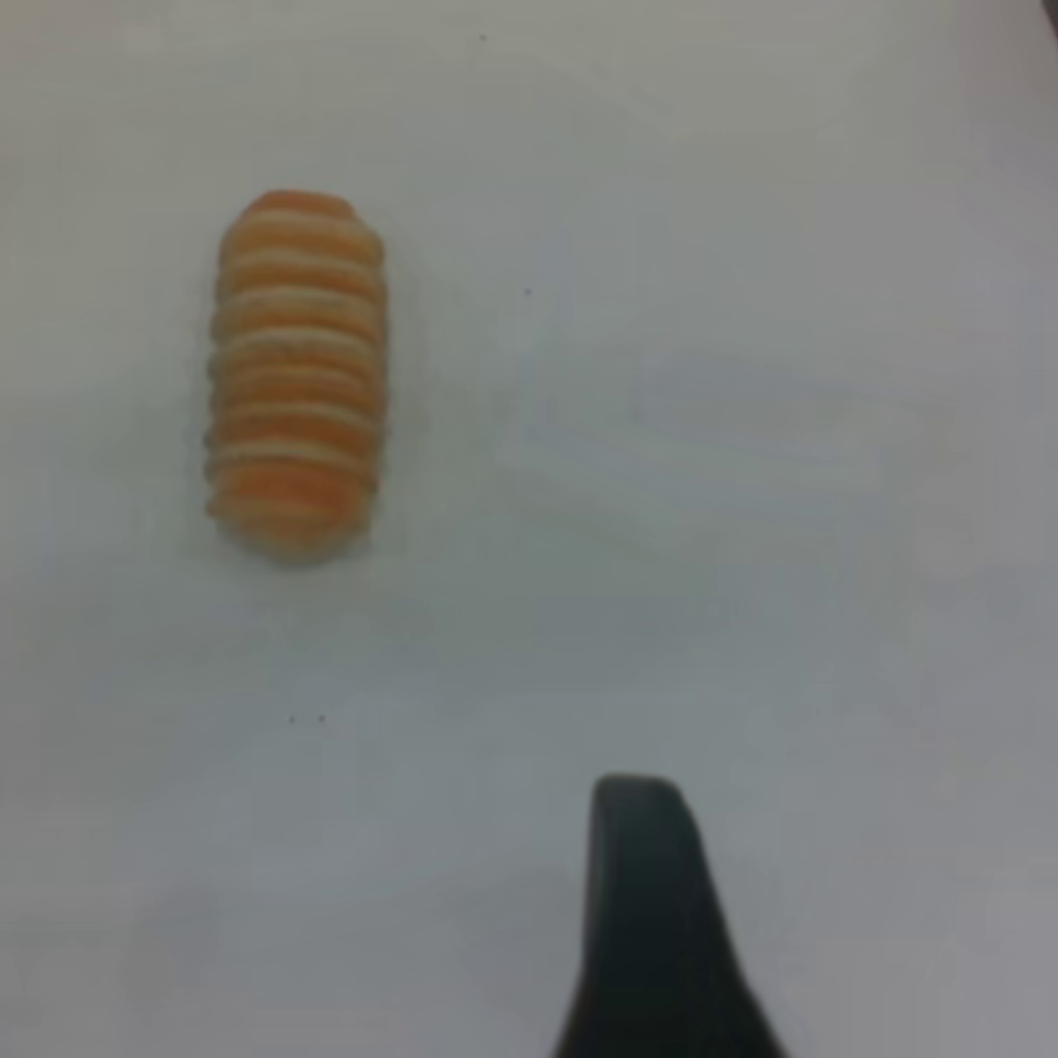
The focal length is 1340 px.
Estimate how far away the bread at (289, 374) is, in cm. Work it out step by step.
Physical size ≈ 6.0 cm
Opposite edges: (212, 372), (384, 378)
Size in the image = √((384 - 212)² + (378 - 372)²) = 172 px
Depth = focal length × physical size / size in the image = 1340 × 6.0 / 172 = 46.7 cm
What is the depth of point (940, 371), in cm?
49.6
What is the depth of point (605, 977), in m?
0.092
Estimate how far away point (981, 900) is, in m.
0.411
